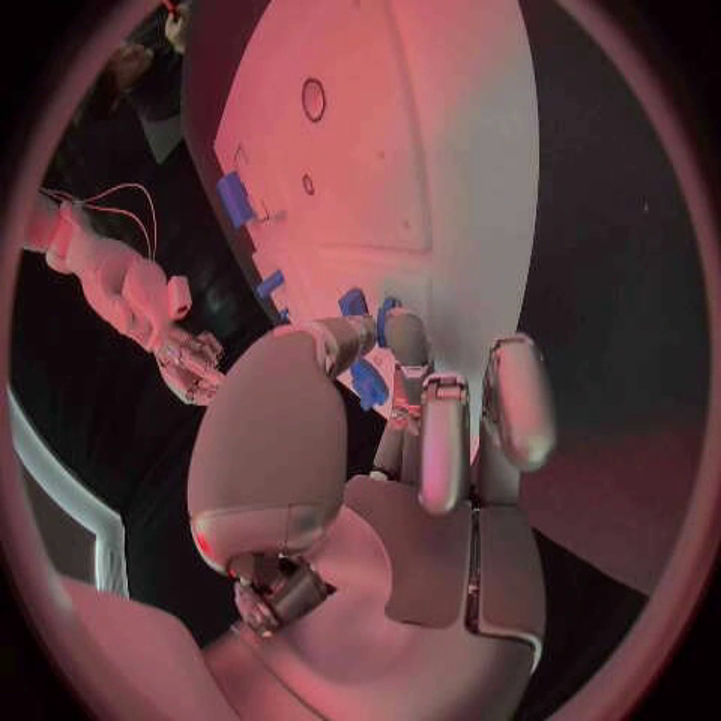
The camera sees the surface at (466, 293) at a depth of 3.9 inches.
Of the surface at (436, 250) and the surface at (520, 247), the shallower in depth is the surface at (520, 247).
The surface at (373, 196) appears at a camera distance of 3.8 inches.
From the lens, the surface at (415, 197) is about 3.3 inches away.
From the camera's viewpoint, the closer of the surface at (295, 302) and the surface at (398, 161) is the surface at (398, 161).
